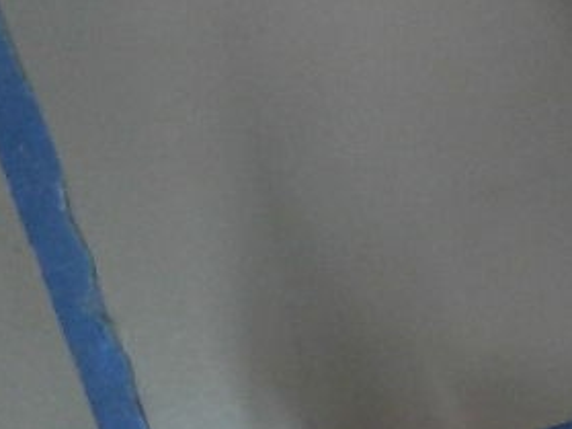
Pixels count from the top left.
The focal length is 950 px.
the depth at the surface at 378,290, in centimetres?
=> 16.8 centimetres
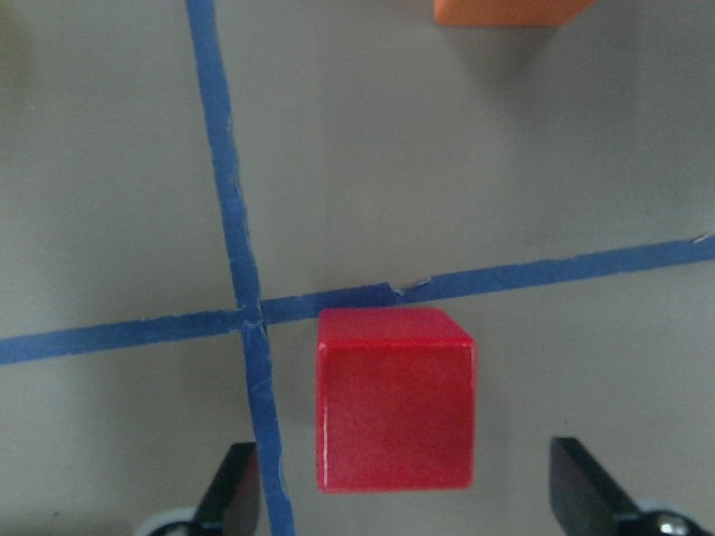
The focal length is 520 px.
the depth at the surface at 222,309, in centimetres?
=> 19.7 centimetres
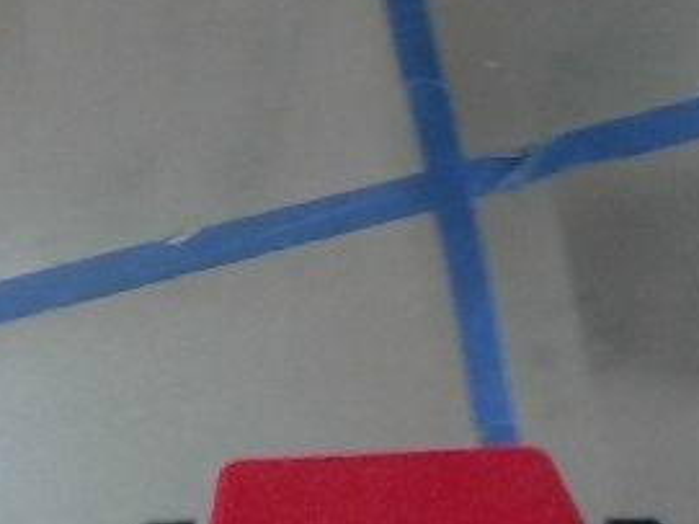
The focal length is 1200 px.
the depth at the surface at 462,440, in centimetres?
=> 30.0 centimetres
